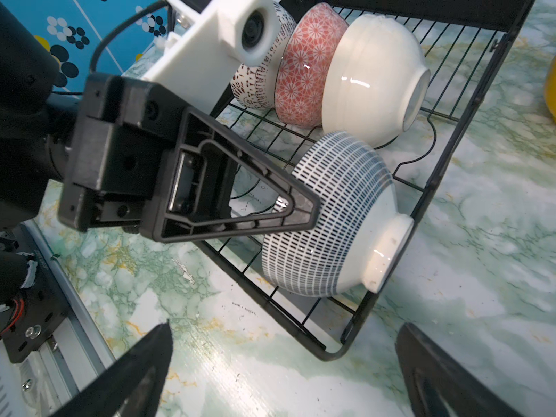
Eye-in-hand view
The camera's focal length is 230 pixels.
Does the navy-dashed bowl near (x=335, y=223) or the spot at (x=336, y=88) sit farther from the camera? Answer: My answer is the spot at (x=336, y=88).
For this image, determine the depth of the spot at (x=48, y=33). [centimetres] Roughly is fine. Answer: Its depth is about 42 cm.
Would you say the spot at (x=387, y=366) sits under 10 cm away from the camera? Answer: No
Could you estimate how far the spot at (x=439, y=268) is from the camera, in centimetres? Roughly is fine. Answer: The depth is 22 cm.
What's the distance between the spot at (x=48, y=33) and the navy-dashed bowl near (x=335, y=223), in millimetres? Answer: 617 mm or so.
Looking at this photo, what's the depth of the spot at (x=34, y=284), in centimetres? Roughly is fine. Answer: Roughly 29 cm.
